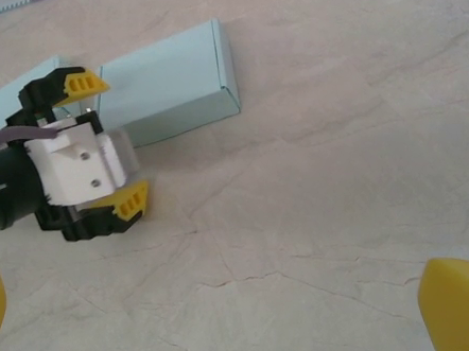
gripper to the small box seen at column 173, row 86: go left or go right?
Left.
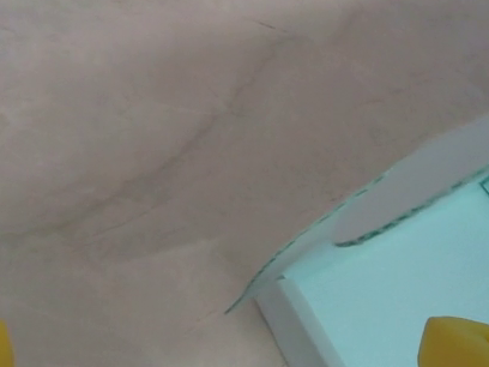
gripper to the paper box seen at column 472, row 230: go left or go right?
Right.
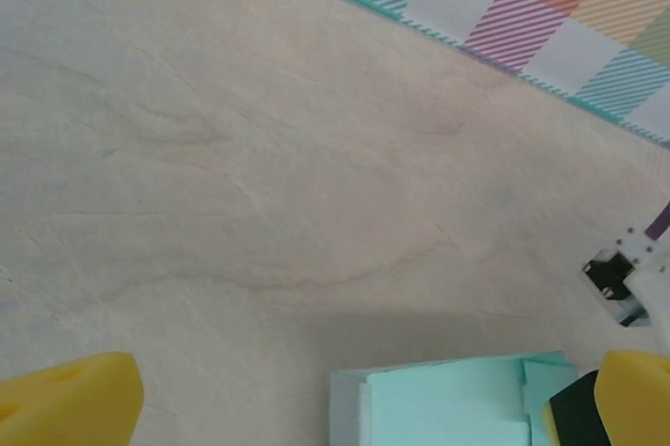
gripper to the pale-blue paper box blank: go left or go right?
Right.
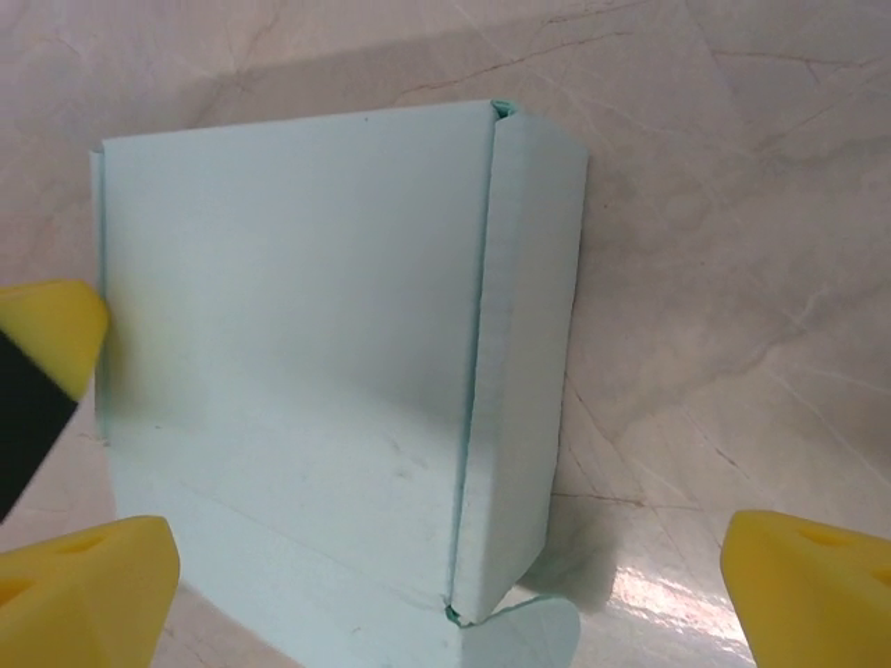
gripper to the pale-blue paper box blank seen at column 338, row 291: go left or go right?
Left.
